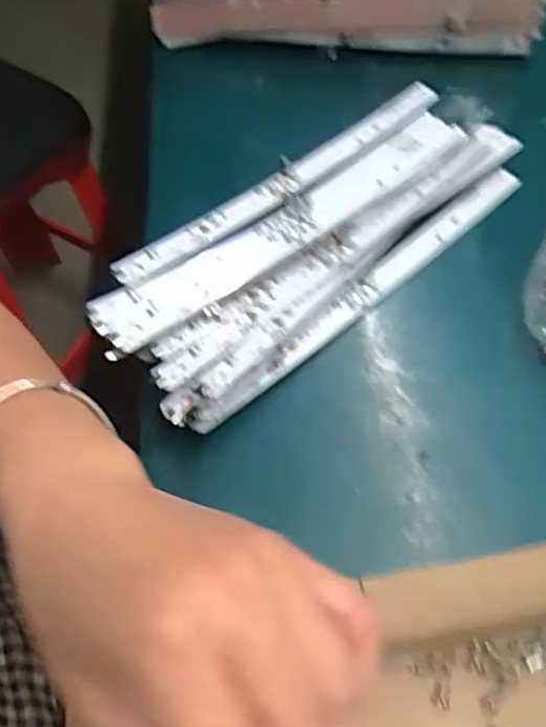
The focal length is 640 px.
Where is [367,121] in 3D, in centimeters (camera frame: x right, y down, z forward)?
(6.8, -16.7, 49.5)

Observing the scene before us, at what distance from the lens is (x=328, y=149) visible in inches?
19.00

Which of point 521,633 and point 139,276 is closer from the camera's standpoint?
point 521,633

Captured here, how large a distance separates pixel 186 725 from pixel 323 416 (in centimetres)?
21.5

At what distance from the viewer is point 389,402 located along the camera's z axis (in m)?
0.35

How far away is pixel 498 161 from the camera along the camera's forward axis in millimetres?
457

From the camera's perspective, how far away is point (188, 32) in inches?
22.08

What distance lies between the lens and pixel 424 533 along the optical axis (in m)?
0.30

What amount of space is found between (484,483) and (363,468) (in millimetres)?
63

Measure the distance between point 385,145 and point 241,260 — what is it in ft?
0.50

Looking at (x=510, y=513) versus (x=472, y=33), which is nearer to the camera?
(x=510, y=513)

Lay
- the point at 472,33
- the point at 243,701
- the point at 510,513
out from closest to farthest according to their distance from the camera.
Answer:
the point at 243,701
the point at 510,513
the point at 472,33

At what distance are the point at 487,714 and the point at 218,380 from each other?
0.19 m

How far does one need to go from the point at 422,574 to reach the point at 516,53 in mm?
447

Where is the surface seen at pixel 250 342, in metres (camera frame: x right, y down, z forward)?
(-0.012, -0.008, 0.344)

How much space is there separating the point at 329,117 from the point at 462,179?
171 mm

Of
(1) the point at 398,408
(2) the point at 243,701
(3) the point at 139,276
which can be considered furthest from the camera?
(3) the point at 139,276

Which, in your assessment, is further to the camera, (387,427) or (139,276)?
(139,276)

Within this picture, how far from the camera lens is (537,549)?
29.8cm

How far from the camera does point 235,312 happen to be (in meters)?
0.36

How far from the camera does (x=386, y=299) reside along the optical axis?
402mm

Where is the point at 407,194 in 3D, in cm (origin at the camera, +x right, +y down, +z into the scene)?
(8.4, -10.0, 42.2)

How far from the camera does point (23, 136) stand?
3.003 feet
